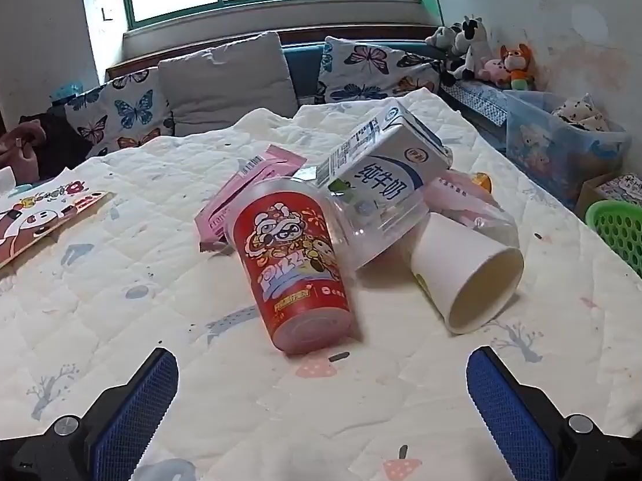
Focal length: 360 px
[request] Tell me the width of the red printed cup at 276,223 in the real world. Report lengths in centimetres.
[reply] 6.3 cm
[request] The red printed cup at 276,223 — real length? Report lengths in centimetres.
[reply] 13.4 cm
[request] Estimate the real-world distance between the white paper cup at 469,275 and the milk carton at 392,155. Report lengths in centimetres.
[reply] 11.6 cm
